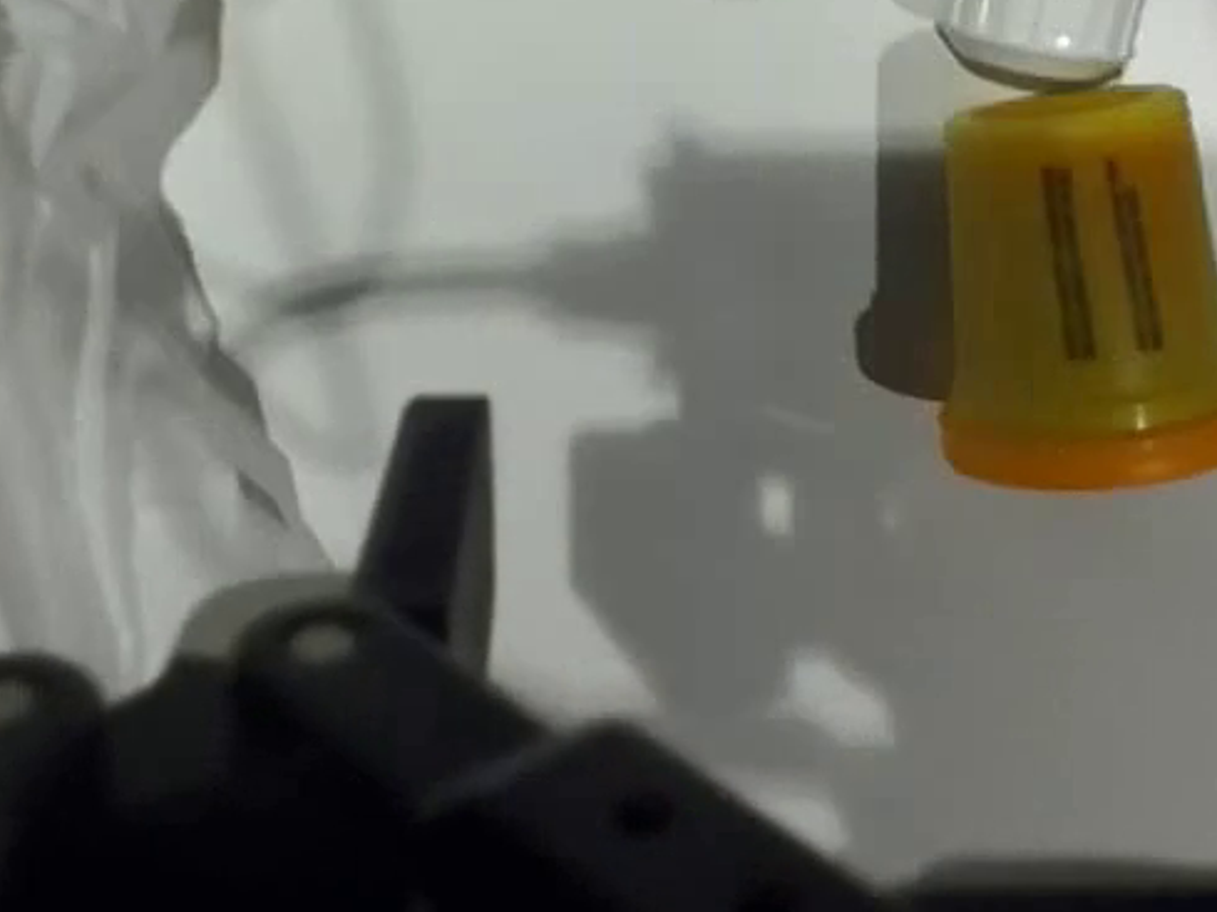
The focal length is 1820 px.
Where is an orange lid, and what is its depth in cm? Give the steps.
Position in the image: (1096, 277)
Edge pixels: (1074, 91), (1108, 487)
Size in pixels = √((1108 − 1074)² + (487 − 91)²) = 397 px
Physical size ≈ 6.1 cm
Distance from the camera = focal length × physical size / size in pixels = 1820 × 6.1 / 397 = 28.0 cm
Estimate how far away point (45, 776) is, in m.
0.101
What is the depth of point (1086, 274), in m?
0.277
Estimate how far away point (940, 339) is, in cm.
32.1
